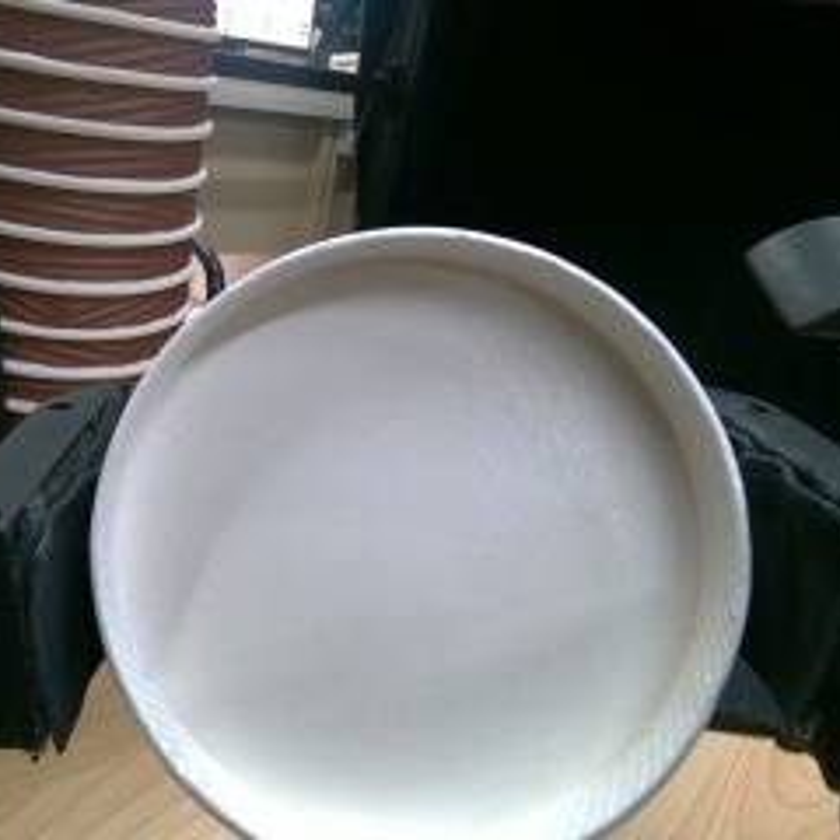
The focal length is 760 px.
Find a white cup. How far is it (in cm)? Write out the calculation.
Position in the image: (418, 540)
Edge pixels: (92, 533), (747, 533)
Size in pixels = 747 - 92 = 655 px
Physical size ≈ 6.8 cm
Distance = focal length * physical size / size in pixels = 760 * 6.8 / 655 = 7.9 cm
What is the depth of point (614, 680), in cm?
8.0
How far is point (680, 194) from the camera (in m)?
1.162
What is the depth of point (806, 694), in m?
0.075
